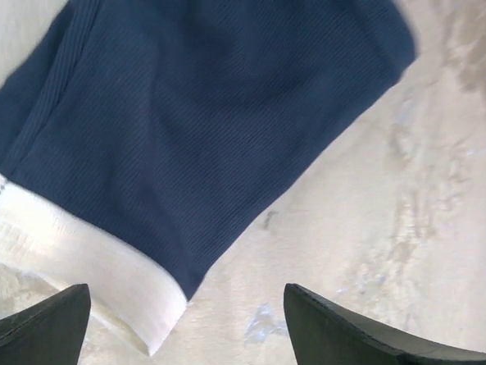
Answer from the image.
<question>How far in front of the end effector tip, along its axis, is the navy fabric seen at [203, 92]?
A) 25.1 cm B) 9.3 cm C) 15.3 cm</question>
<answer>B</answer>
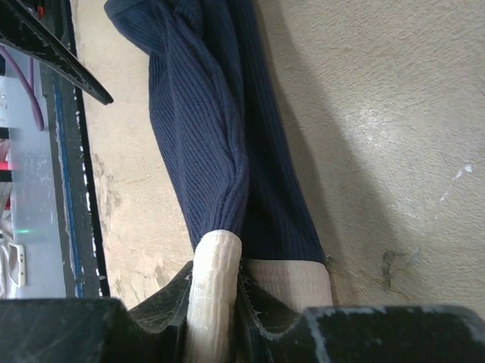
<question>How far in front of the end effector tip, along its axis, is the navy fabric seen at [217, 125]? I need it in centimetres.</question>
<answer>1.9 cm</answer>
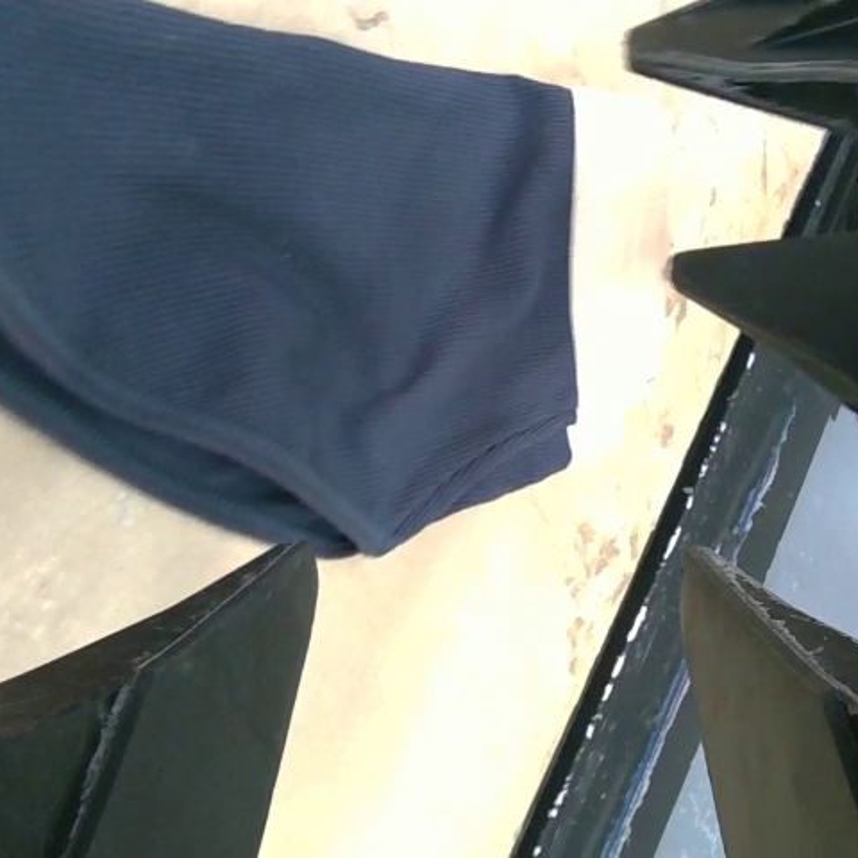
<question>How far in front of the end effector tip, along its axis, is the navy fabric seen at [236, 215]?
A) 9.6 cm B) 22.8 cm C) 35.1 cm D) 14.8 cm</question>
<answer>A</answer>
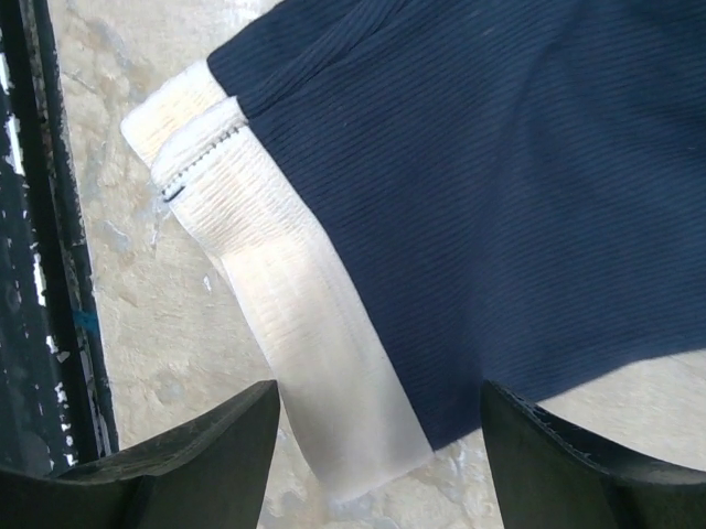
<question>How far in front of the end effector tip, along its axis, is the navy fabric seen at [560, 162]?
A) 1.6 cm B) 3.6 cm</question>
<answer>B</answer>
